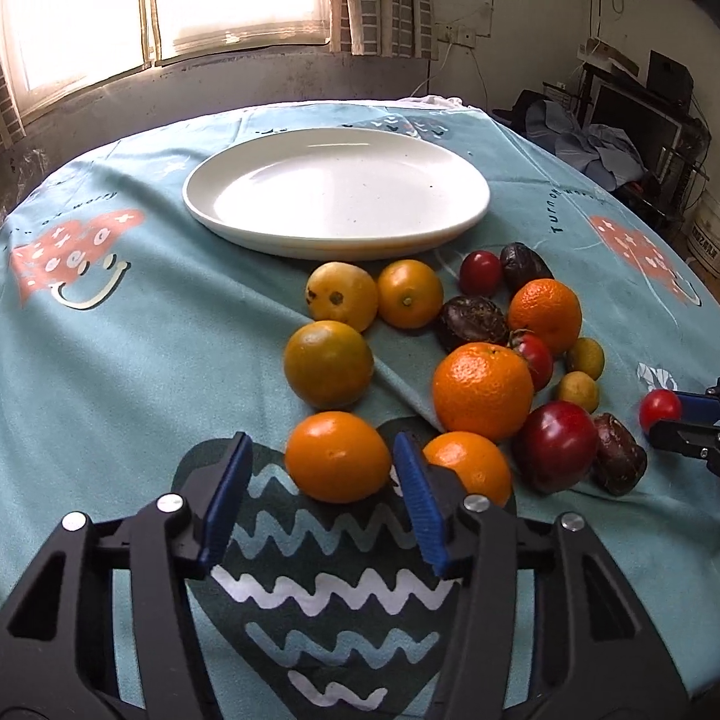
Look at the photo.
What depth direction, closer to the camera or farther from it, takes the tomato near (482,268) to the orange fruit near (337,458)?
closer
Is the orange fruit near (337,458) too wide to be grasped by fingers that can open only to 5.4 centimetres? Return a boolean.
False
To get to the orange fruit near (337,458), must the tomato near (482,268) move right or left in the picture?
left
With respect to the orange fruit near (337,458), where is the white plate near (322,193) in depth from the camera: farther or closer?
farther
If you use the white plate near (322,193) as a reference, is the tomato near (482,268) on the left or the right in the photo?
right
